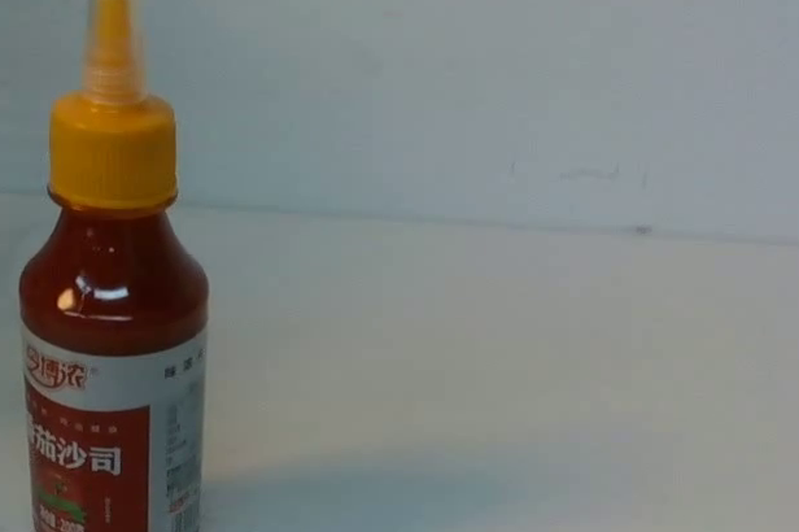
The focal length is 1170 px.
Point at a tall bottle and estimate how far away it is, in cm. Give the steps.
Location: (113, 286)
Edge pixels: (20, 288), (208, 288)
Size in pixels = 208 − 20 = 188 px
Actual size ≈ 4.9 cm
Distance = focal length × actual size / size in pixels = 1170 × 4.9 / 188 = 30.5 cm
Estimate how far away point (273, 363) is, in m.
0.47
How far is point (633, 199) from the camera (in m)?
0.56
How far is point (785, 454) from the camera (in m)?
0.43
